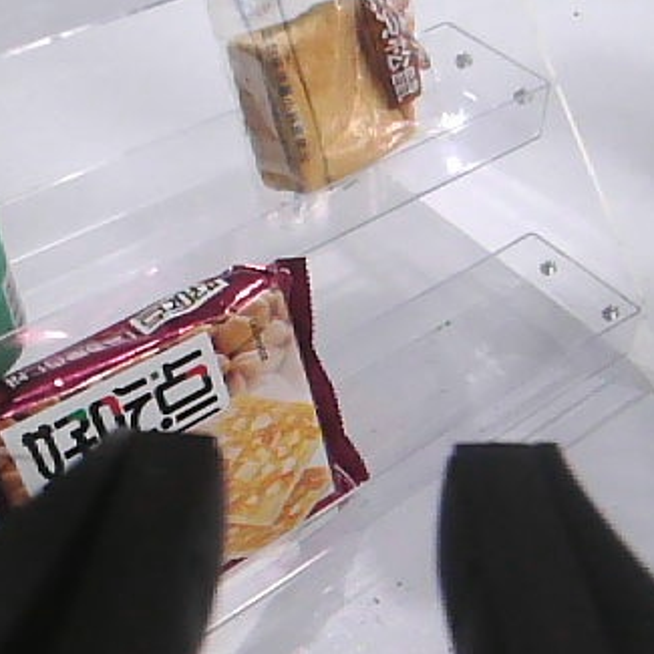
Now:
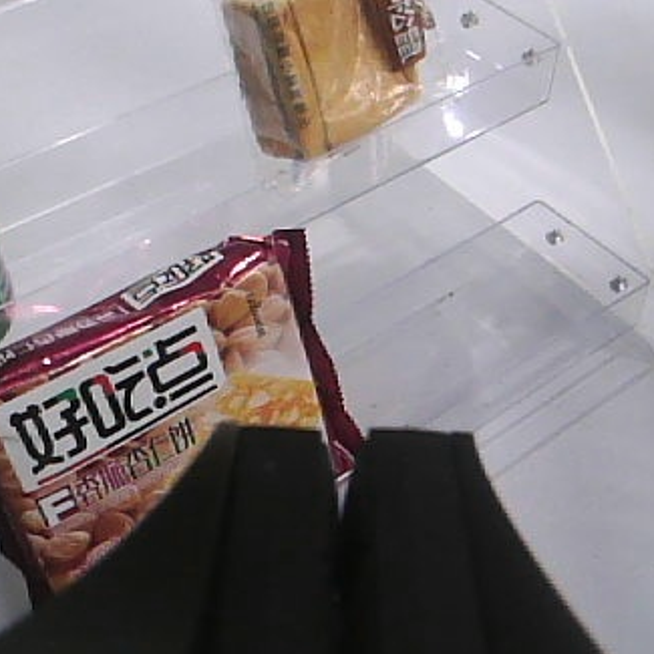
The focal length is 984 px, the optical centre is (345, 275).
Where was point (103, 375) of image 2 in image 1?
[112, 396]
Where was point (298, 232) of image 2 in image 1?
[300, 260]
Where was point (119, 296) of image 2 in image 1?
[128, 322]
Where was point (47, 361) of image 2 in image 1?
[58, 383]
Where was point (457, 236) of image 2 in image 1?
[454, 268]
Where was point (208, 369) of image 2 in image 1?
[212, 391]
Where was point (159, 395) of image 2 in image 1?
[166, 416]
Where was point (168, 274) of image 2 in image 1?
[174, 301]
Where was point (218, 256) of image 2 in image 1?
[222, 283]
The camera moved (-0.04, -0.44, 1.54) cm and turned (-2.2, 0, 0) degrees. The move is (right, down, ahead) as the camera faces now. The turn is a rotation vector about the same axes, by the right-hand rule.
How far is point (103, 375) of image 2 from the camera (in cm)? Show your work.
Match in image 1: (112, 396)
Lens distortion: small
Corrected for the turn = (112, 396) rotated by (2.2, 0, 0) degrees = (113, 358)
Shift in y = 358 − 375 = -17 px
Pixels from centre = 358 − 275 = 83 px
Depth = (focal length × move down − pixels from centre × move ahead) / shift = (984 × (-0.44) − 83 × 1.54) / (-17) = (-432.96 − 127.82) / (-17) = -560.78 / (-17) = 33.0 cm
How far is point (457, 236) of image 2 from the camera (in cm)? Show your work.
Match in image 1: (454, 268)
Lens distortion: small
Corrected for the turn = (454, 268) rotated by (2.2, 0, 0) degrees = (454, 230)
Shift in y = 230 − 236 = -6 px, too small to triangulate
Depth ≈ 55.5 cm
